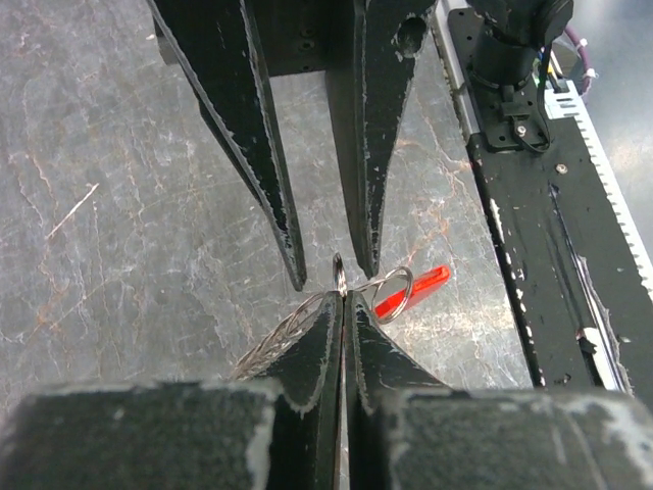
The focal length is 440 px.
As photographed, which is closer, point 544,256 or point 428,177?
point 544,256

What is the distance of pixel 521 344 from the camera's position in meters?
0.362

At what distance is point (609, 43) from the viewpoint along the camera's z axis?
487 mm

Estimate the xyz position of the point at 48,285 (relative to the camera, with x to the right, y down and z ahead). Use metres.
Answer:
(-0.246, 0.036, 0.403)

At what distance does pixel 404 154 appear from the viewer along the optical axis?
0.439m

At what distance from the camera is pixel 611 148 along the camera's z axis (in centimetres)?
42.9

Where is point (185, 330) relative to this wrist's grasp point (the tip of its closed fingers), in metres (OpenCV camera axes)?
(-0.125, 0.053, 0.230)

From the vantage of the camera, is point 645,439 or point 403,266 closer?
point 645,439

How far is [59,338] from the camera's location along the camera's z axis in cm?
38.2

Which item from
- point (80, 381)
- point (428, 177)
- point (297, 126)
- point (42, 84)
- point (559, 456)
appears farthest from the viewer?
point (42, 84)

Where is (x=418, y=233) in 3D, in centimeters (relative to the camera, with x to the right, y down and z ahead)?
(8.6, -1.1, 40.4)

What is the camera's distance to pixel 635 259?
380mm

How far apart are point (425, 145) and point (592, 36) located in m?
0.256

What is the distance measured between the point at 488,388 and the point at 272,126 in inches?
12.10

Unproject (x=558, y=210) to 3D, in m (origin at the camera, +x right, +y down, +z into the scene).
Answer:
(0.218, -0.032, 0.402)

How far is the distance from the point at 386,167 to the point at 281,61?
2.23 inches

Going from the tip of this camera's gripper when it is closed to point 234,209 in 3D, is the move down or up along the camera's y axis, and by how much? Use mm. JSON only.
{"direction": "up", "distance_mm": 52}

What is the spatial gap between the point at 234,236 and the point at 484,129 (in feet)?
0.882

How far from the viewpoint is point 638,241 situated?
1.269 ft

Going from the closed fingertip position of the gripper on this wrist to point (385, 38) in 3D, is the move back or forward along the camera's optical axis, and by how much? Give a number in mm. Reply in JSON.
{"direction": "back", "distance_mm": 44}

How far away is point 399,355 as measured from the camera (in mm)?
91

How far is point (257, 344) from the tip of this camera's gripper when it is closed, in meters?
0.238

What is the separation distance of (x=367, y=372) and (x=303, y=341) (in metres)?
0.023

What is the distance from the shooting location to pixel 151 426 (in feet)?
0.105

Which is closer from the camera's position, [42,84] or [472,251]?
[472,251]

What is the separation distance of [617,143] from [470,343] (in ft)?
0.870

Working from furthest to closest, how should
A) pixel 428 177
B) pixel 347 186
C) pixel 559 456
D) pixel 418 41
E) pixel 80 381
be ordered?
pixel 428 177 → pixel 80 381 → pixel 347 186 → pixel 418 41 → pixel 559 456
